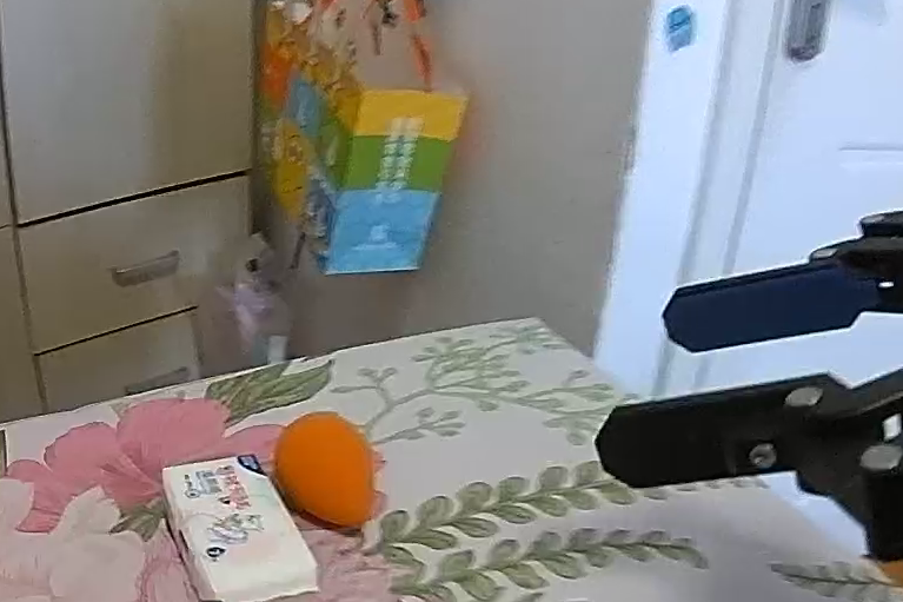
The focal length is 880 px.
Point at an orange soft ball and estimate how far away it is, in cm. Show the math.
Location: (330, 455)
Edges: (323, 527), (327, 413)
Size in the image = √((327 − 323)² + (527 − 413)²) = 114 px
Physical size ≈ 4.8 cm
Distance from the camera = focal length × physical size / size in the image = 880 × 4.8 / 114 = 37.1 cm
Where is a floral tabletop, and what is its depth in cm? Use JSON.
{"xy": [495, 537], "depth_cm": 37.0}
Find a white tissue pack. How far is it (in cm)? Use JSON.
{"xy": [241, 531], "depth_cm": 33.3}
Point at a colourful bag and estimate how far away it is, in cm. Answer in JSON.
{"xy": [365, 160], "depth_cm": 79.0}
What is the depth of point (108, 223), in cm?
112.5
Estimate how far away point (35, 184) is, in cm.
102.7
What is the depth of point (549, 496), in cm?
39.8
